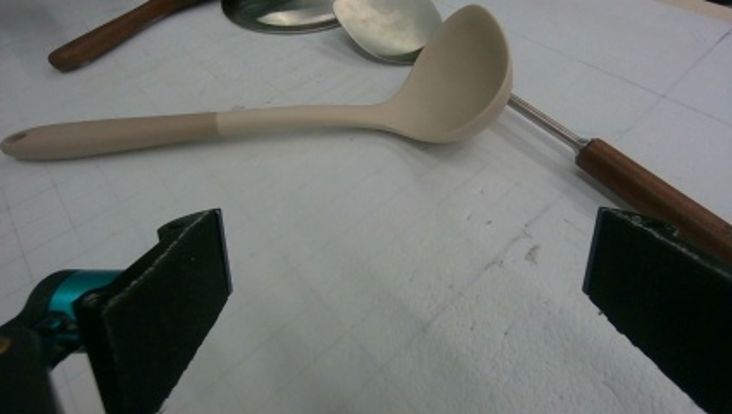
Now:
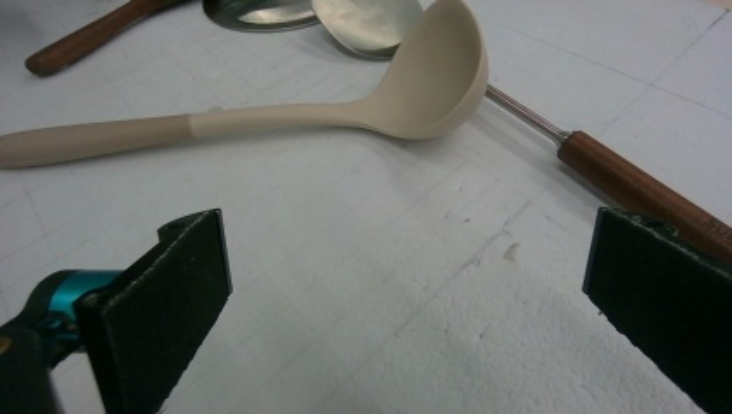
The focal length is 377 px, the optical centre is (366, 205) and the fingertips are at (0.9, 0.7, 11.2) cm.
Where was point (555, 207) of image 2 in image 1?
[573, 211]
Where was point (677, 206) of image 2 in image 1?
[693, 212]
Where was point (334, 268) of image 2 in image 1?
[360, 265]
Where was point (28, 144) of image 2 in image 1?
[56, 137]
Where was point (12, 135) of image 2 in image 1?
[39, 128]
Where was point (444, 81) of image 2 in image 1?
[468, 87]
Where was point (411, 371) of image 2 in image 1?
[440, 366]
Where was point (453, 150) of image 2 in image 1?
[473, 155]
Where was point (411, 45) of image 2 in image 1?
[434, 51]
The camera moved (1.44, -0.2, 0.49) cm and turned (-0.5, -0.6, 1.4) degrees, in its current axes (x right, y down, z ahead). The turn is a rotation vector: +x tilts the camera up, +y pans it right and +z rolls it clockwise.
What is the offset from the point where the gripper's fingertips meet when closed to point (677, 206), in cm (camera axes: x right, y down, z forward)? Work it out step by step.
Match in image 1: (693, 212)
Lens distortion: small
Corrected for the turn = (693, 212) rotated by (0.5, 0.6, -1.4) degrees = (700, 201)
Shift in x = 700 − 677 = 23 px
Pixels from centre = 700 − 366 = 334 px
Depth = (focal length × move right − pixels from centre × move ahead) ÷ shift = (377 × 1.44 − 334 × 0.49) ÷ 23 = (542.88 − 163.66) ÷ 23 = 379.22 ÷ 23 = 16.5 cm
Right of the camera ≈ 13.8 cm
Down from the camera ≈ 0.0 cm
From the fingertips = (right, down, depth) − fingertips = (13.8, 0.0, 16.5) − (0.9, 0.7, 11.2) = (12.9, -0.7, 5.3) cm
Between the fingers? no
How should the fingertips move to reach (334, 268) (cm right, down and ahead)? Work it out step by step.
Match in image 1: (360, 265)
Lens distortion: small
Corrected for the turn = (360, 265) rotated by (0.5, 0.6, -1.4) degrees = (365, 262)
Shift in x = 365 − 334 = 31 px
Pixels from centre = 365 − 366 = -1 px
Depth = (focal length × move right − pixels from centre × move ahead) ÷ shift = (377 × 1.44 − (-1) × 0.49) ÷ 31 = (542.88 − (-0.49)) ÷ 31 = 543.37 ÷ 31 = 17.5 cm
Right of the camera = (x − centre x) × depth ÷ focal length = (334 − 366) × 17.5 ÷ 377 = -1.5 cm
Down from the camera = (y − centre y) × depth ÷ focal length = (268 − 205) × 17.5 ÷ 377 = 2.9 cm
From the fingertips = (right, down, depth) − fingertips = (-1.5, 2.9, 17.5) − (0.9, 0.7, 11.2) = (-2.4, 2.2, 6.3) cm
Between the fingers? no
